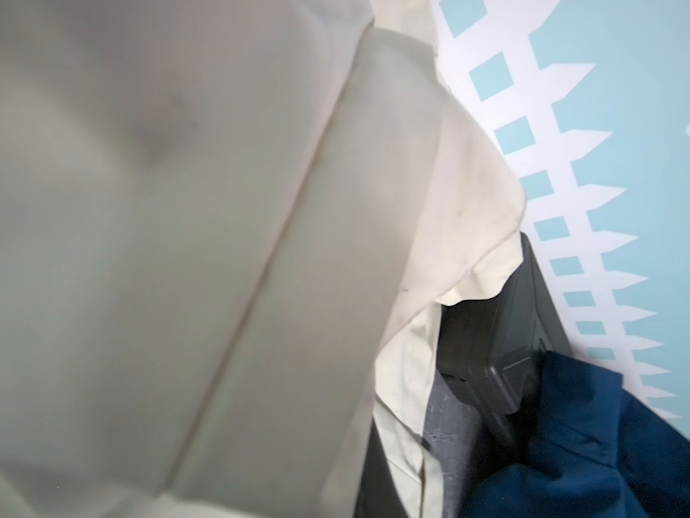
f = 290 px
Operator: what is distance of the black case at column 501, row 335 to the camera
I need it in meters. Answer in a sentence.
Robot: From the viewpoint of this photo, the black case at column 501, row 335 is 0.264 m away.
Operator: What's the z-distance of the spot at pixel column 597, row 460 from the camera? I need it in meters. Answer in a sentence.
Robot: The spot at pixel column 597, row 460 lies at roughly 0.248 m from the camera.
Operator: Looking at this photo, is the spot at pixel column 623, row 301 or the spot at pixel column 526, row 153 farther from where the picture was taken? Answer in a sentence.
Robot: For the spot at pixel column 623, row 301 versus the spot at pixel column 526, row 153, the deeper object is the spot at pixel column 623, row 301.
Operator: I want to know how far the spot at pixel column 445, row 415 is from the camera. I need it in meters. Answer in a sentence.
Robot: Measured from the camera, the spot at pixel column 445, row 415 is 0.295 m away.
